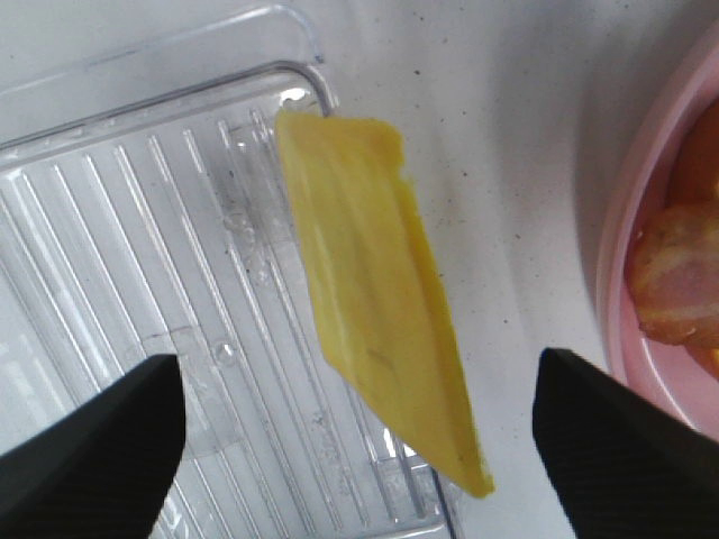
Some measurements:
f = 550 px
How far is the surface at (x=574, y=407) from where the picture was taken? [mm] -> 102 mm, roughly.
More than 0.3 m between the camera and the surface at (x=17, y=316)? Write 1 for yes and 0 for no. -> 0
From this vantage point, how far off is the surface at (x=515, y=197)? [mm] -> 173 mm or so.
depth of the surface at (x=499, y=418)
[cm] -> 20.0 cm or so.
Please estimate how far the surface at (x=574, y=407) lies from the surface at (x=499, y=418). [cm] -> Somewhere around 10.4 cm.
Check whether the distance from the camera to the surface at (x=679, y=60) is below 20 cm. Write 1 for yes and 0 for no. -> 1
